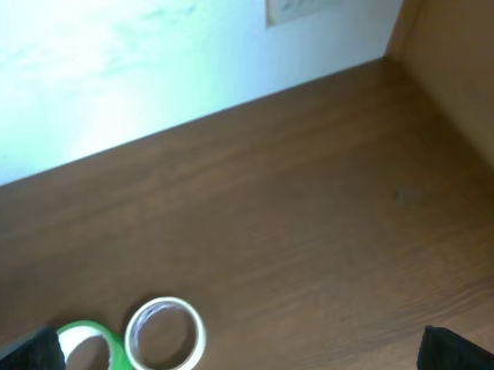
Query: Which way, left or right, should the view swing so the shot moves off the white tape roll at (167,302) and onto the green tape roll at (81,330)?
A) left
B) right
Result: A
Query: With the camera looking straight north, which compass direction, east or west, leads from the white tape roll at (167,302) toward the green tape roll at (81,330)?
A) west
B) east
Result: A
